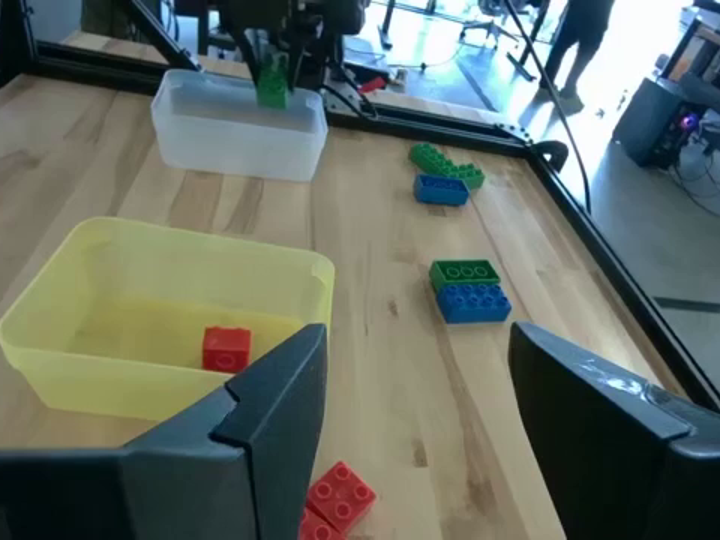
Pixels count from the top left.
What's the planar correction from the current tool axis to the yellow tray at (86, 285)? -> The gripper should go 229 mm left and 82 mm down.
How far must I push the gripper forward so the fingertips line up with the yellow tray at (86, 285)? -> The yellow tray at (86, 285) is 234 mm ahead.
